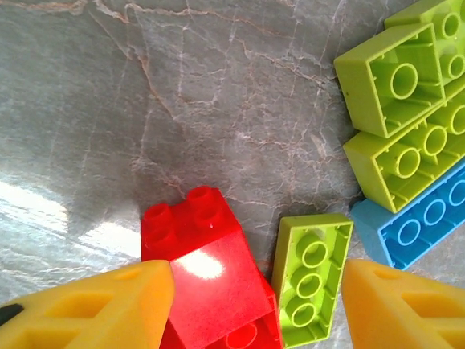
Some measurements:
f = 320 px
Left/right direction to push the blue brick seen at <427, 212> to the red brick seen at <208, 273>: left.
Pushing the red brick seen at <208, 273> to the blue brick seen at <427, 212> moves it, in depth from the camera, farther
Horizontally, the gripper falls on this side of the green brick seen at <311, 277> in the photo: left
Toward the green brick seen at <311, 277>, the blue brick seen at <427, 212> must move in the image in this vertical direction: down.
the red brick seen at <208, 273> is the destination; in depth from the camera, the green brick seen at <311, 277> goes closer
